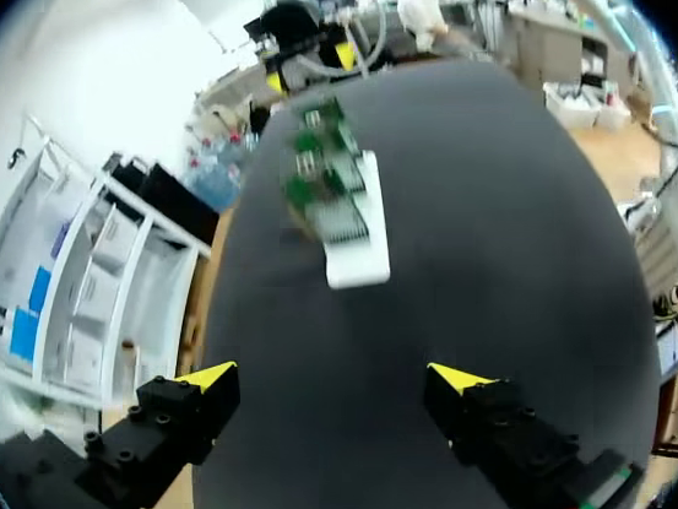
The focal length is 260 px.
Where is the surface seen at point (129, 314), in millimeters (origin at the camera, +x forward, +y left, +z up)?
(1307, 1445, -386)

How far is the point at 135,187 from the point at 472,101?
179.7 centimetres

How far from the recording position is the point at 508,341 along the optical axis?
21.3 cm

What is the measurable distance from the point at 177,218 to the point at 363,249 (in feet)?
5.36

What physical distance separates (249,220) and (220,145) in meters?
1.71

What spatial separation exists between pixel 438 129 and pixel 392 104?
14.7cm

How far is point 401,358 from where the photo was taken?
0.25 meters

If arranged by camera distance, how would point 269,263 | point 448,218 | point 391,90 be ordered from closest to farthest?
point 448,218
point 269,263
point 391,90

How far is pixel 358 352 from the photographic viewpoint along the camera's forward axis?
0.27 metres

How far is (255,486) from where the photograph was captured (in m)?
0.21

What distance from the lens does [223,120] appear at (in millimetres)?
1749

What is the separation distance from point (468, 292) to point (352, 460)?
22.2 cm

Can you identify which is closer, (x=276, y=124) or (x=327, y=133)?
(x=327, y=133)

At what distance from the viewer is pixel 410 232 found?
321mm

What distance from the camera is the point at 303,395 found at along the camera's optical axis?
266 mm

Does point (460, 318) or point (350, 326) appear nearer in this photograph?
point (460, 318)

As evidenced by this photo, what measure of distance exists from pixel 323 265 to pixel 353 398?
175 mm

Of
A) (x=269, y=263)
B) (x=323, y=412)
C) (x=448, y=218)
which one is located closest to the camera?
(x=323, y=412)

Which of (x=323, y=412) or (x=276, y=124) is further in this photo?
(x=276, y=124)

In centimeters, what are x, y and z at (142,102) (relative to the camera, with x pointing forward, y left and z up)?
(147.6, 169.7, 139.4)

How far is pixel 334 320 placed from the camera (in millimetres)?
300

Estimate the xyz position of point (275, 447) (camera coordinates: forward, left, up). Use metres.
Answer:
(0.240, 0.076, -0.231)

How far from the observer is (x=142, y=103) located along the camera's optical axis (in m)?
1.48
